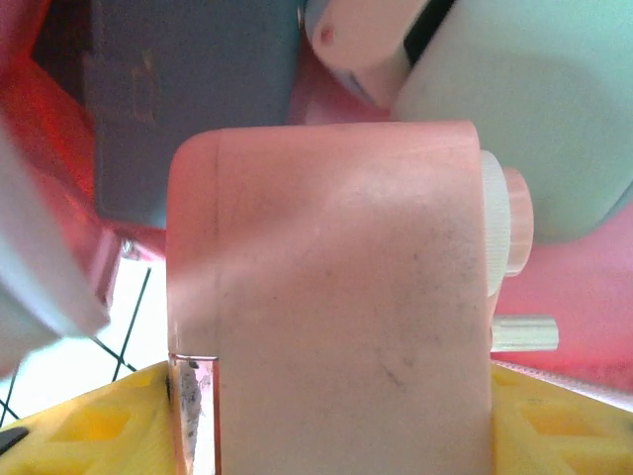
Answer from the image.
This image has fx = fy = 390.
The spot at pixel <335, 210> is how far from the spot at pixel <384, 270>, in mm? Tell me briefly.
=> Roughly 14 millimeters in a straight line.
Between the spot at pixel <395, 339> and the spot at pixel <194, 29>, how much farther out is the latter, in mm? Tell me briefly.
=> by 73 millimeters
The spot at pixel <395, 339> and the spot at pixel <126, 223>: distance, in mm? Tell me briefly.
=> They're about 145 millimeters apart.
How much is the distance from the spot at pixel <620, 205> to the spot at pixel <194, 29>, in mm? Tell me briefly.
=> I get 151 millimeters.
